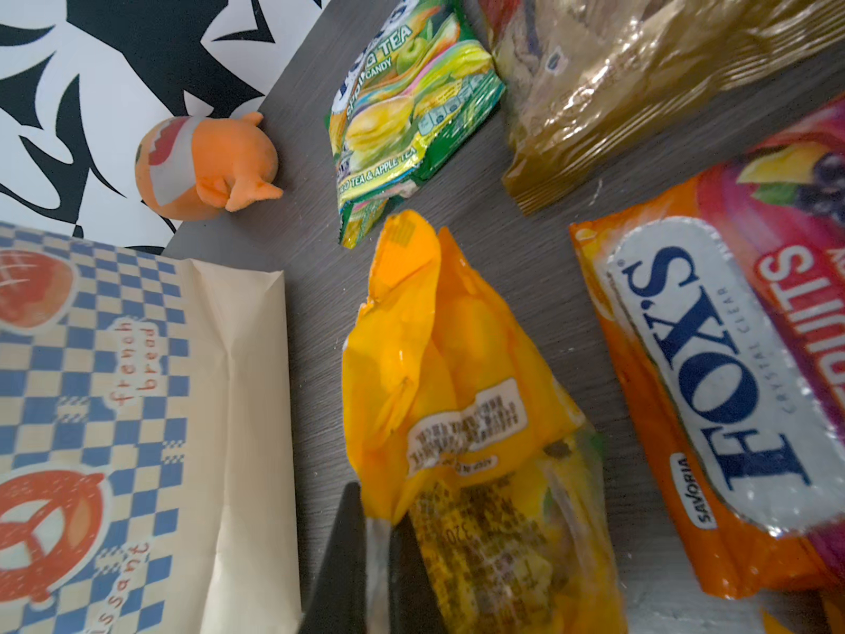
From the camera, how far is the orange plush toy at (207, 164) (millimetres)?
Its depth is about 348 mm.
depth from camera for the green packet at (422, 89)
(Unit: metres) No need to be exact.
Looks like 0.22 m.
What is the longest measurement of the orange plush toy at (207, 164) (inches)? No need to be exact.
I make the orange plush toy at (207, 164) about 6 in.
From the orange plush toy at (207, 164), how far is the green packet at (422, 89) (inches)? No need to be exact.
Around 9 in, point to point.
